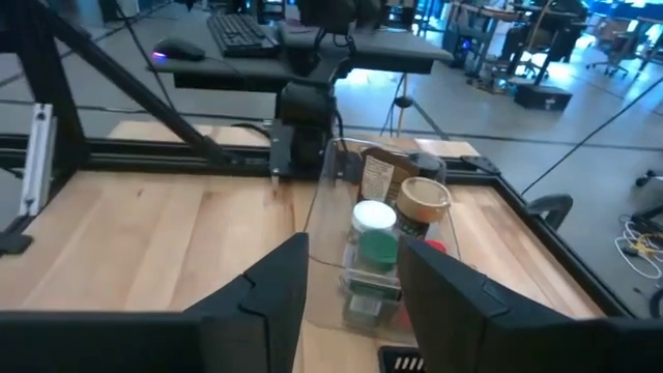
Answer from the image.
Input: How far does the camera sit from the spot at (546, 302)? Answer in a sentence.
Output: Its depth is about 0.43 m.
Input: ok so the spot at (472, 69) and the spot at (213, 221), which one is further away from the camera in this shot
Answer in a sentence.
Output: It would be the spot at (472, 69).
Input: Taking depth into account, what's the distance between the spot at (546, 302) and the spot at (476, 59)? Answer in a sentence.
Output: It comes to 4.83 m.
